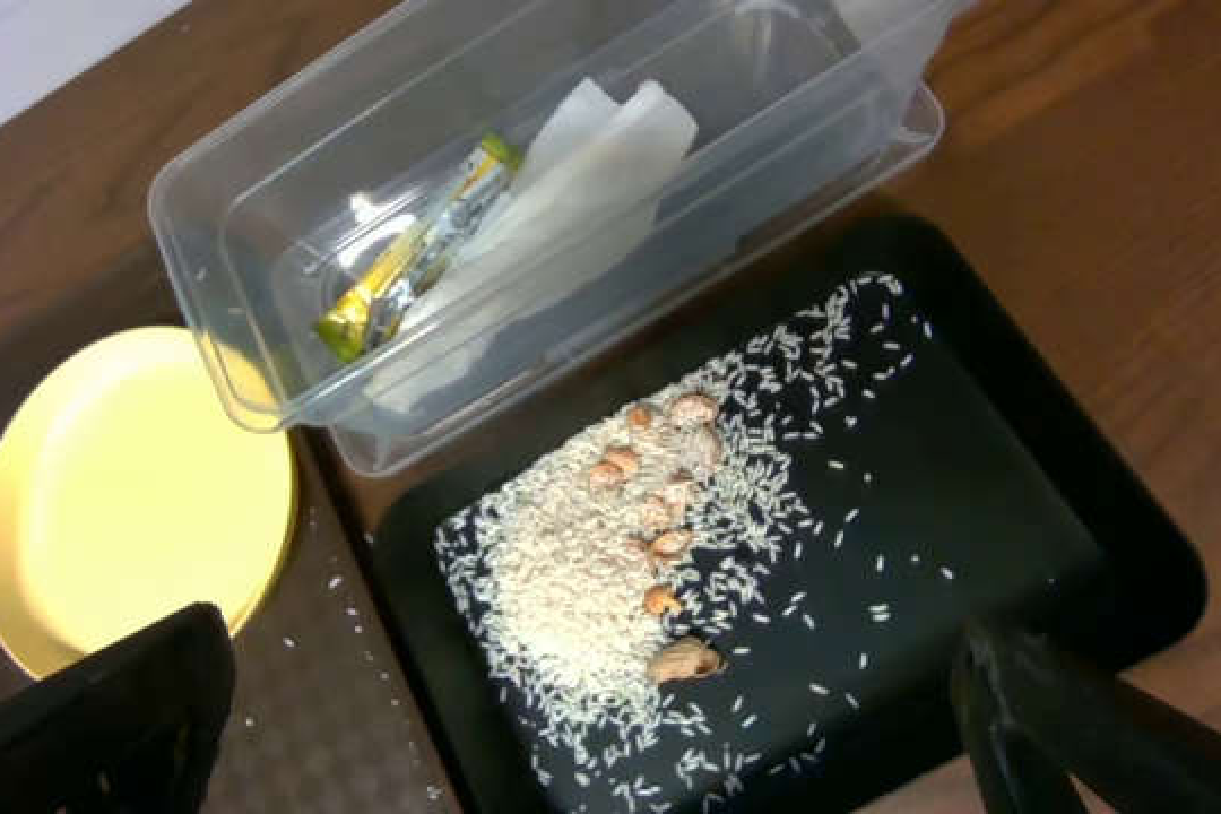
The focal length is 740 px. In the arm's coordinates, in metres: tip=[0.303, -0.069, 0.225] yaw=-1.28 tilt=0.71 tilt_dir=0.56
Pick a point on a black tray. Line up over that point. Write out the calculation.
Black tray: at (1009, 498)
Going straight down, the gripper lands at: (705, 618)
Offset right in the image ≈ 0.125 m
Offset up in the image ≈ 0.048 m
Image right, in the arm's axes = (cos(yaw), sin(yaw)) = (cos(-1.28), sin(-1.28)) = (0.287, -0.958)
Image up, in the arm's axes = (-sin(yaw), cos(yaw)) = (0.958, 0.287)
Move = offset right · image right + offset up · image up = 0.125 · (0.287, -0.958) + 0.048 · (0.958, 0.287) = (0.082, -0.106) m
Target = tip + move = (0.303, -0.069) + (0.082, -0.106) = (0.385, -0.175) m
Distance to move = √(0.082² + (-0.106)²) = 0.134 m
Lined up already (within 0.02 m)? 0.134 ≥ 0.02, so no
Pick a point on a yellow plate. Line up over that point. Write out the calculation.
Yellow plate: at (134, 505)
Going straight down, the gripper lands at: (705, 618)
Offset right in the image ≈ -0.294 m
Offset up in the image ≈ 0.054 m
Image right, in the arm's axes = (cos(yaw), sin(yaw)) = (cos(-1.28), sin(-1.28)) = (0.287, -0.958)
Image up, in the arm's axes = (-sin(yaw), cos(yaw)) = (0.958, 0.287)
Move = offset right · image right + offset up · image up = -0.294 · (0.287, -0.958) + 0.054 · (0.958, 0.287) = (-0.033, 0.297) m
Target = tip + move = (0.303, -0.069) + (-0.033, 0.297) = (0.270, 0.228) m
Distance to move = √((-0.033)² + 0.297²) = 0.299 m
Lined up already (within 0.02 m)? 0.299 ≥ 0.02, so no
